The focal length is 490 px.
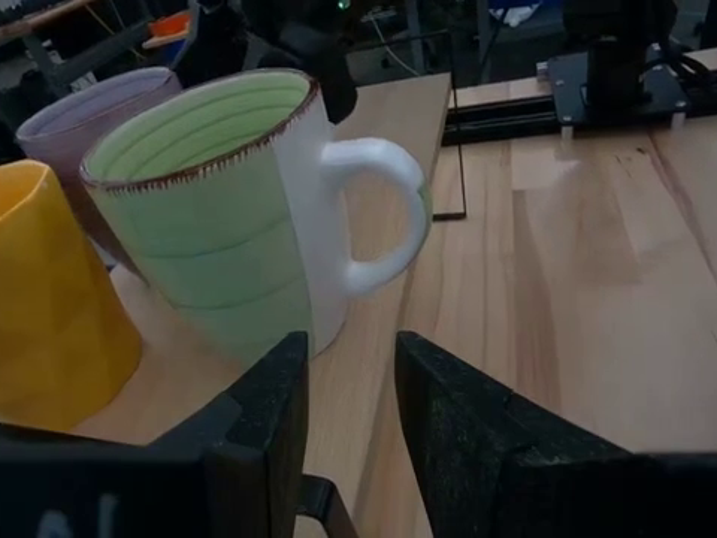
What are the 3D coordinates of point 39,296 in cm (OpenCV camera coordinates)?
(-11.8, 1.0, 16.9)

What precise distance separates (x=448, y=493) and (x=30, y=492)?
2.42 inches

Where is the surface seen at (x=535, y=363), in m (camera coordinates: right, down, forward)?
(0.125, 0.067, 0.354)

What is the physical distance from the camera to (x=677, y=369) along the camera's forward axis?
33.0 centimetres

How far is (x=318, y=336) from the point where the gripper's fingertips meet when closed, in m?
0.09

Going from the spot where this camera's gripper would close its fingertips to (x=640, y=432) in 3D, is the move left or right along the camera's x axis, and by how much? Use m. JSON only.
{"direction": "right", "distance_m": 0.168}

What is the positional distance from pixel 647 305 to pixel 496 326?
4.26 inches

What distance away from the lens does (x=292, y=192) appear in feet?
0.49

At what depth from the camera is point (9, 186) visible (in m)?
0.20

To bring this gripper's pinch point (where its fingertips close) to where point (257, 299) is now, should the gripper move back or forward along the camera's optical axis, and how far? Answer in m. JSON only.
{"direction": "forward", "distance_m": 0.057}

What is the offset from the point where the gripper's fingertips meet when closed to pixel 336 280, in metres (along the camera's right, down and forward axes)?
(-0.009, -0.016, 0.075)

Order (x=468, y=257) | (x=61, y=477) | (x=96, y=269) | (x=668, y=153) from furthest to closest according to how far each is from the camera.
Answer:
1. (x=668, y=153)
2. (x=468, y=257)
3. (x=96, y=269)
4. (x=61, y=477)

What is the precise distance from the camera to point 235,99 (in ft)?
0.62

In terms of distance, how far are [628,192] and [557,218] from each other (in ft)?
0.24

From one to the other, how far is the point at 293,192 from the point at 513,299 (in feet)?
0.98

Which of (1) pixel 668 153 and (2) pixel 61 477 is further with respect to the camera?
(1) pixel 668 153

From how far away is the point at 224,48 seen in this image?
35.7 cm

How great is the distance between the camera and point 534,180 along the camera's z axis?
1.756 ft

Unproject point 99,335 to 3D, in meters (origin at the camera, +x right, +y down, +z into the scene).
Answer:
(-0.112, 0.029, 0.200)

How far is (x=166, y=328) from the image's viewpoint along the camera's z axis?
0.782ft

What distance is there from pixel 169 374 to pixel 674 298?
1.175ft

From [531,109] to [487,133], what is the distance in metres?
0.07

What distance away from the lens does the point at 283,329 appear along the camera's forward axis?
7.16 inches

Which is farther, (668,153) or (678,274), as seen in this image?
(668,153)

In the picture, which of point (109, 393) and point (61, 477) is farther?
point (109, 393)

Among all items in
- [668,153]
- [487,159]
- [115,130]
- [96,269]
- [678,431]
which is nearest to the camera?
[115,130]

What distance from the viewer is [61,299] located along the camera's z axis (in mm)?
178
